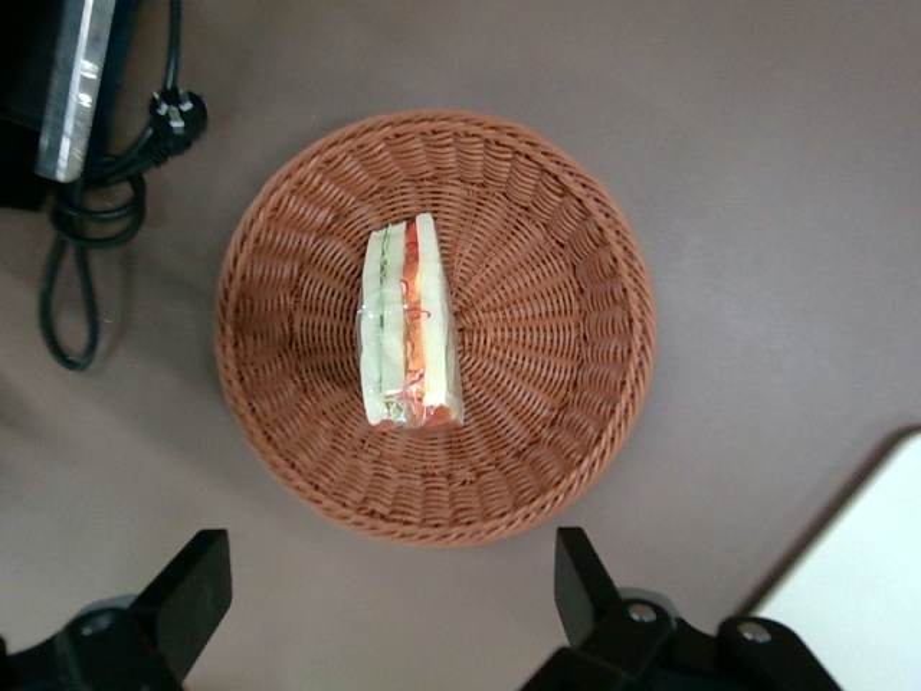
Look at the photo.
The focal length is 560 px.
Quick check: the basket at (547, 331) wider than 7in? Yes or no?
yes

